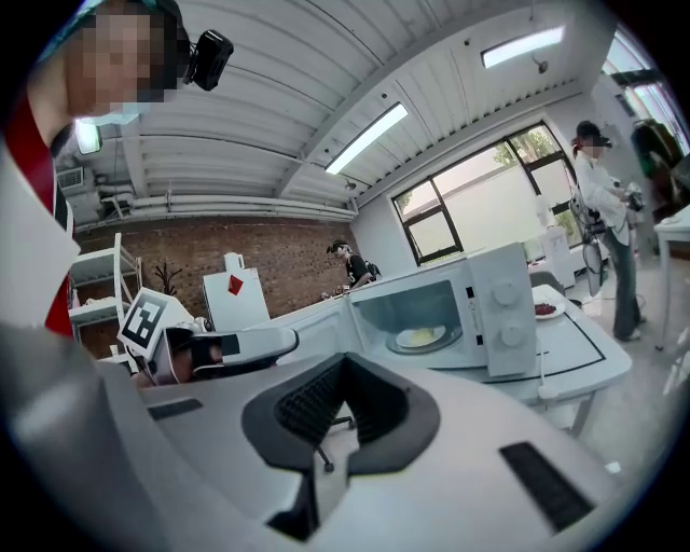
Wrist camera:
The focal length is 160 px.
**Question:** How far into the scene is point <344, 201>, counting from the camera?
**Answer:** 312.0 centimetres or so.

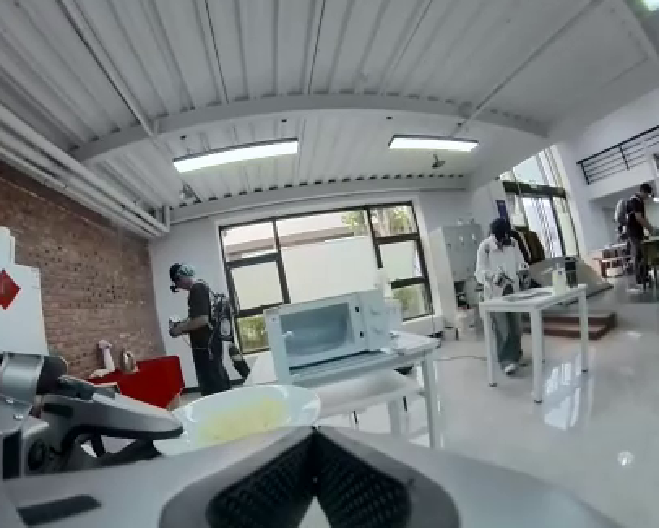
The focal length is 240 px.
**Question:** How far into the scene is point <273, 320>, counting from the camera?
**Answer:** 48.7 centimetres or so.

